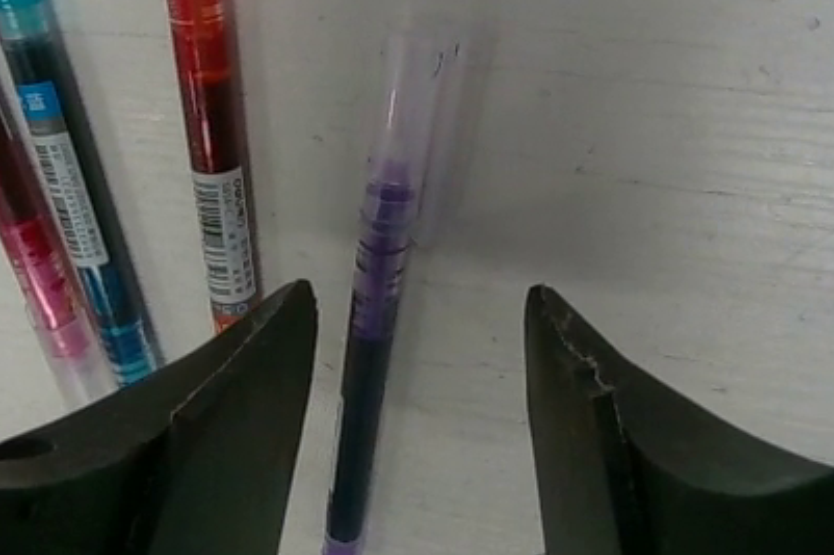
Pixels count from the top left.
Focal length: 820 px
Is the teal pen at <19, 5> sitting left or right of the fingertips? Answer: left
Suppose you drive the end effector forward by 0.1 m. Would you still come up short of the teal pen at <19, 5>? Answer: no
